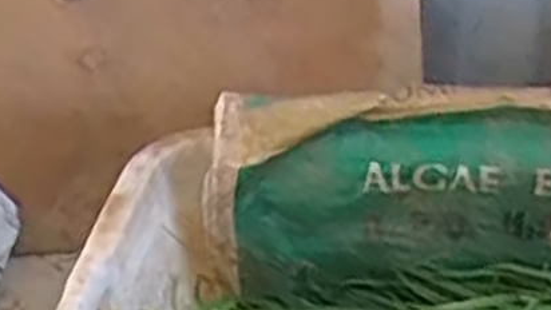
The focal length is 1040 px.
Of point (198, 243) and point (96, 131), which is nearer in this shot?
point (198, 243)

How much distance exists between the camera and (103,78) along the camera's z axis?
4.157ft

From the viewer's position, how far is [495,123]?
85.4 centimetres

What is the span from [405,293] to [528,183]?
0.154m

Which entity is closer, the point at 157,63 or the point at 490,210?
the point at 490,210

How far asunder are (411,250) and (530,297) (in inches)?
4.44

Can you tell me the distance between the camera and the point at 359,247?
36.50 inches

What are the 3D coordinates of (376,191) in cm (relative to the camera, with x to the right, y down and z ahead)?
(8.7, 3.2, 89.0)

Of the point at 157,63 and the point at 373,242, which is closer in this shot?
the point at 373,242

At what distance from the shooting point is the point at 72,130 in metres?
1.304

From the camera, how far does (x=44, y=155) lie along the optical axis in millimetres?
1326

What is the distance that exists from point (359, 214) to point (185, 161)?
0.158 meters

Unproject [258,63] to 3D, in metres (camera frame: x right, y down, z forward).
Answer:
(-0.020, -0.111, 1.260)

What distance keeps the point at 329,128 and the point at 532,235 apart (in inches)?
8.09

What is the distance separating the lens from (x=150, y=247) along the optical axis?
864 mm

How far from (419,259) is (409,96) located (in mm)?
158

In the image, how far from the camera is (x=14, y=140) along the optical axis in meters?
1.315

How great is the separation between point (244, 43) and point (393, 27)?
0.180 meters

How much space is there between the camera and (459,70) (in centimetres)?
144.6

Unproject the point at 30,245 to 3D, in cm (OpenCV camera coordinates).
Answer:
(-31.5, 11.6, 138.2)

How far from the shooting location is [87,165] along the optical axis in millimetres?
1332
